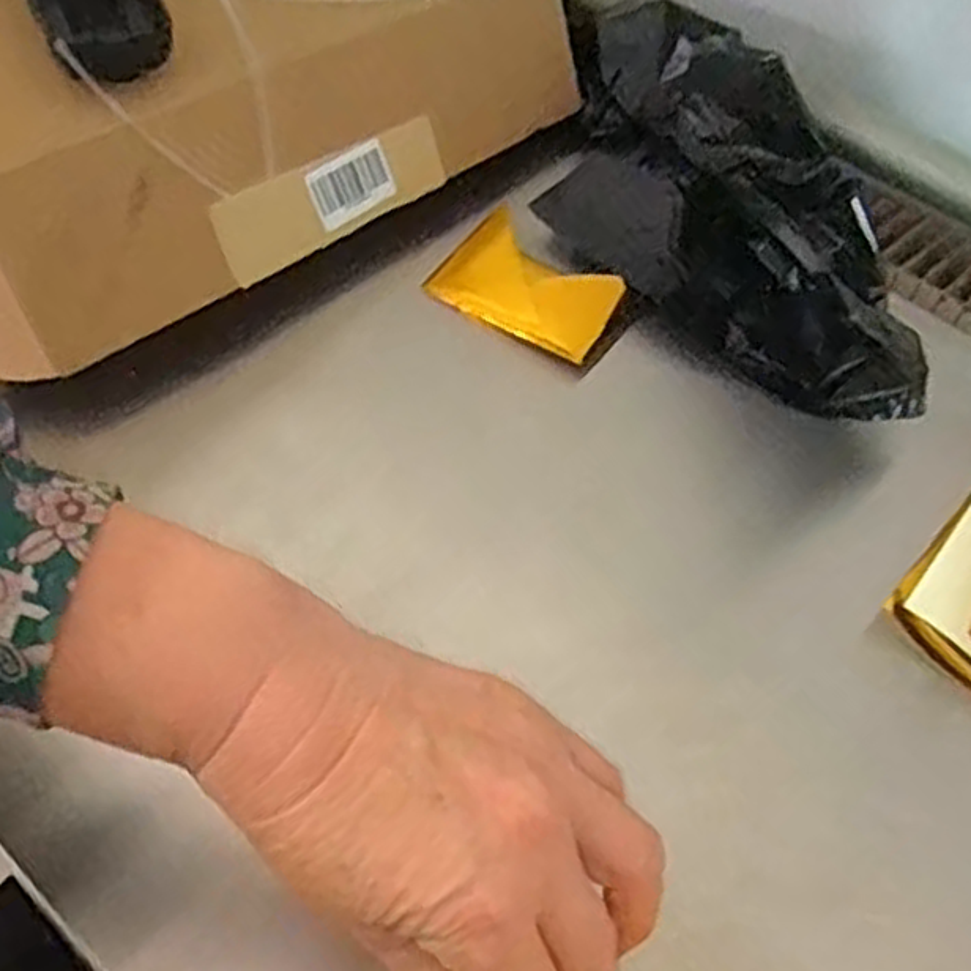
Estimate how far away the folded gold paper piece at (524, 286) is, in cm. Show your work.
Edges: (458, 245), (604, 334)
True span ≈ 8.8 cm
Span in the image = sqrt((604 - 458)^2 + (334 - 245)^2) = 171 px
Focal length ≈ 1030 px
Distance = focal length * true span / span in the image = 1030 * 8.8 / 171 = 53.0 cm
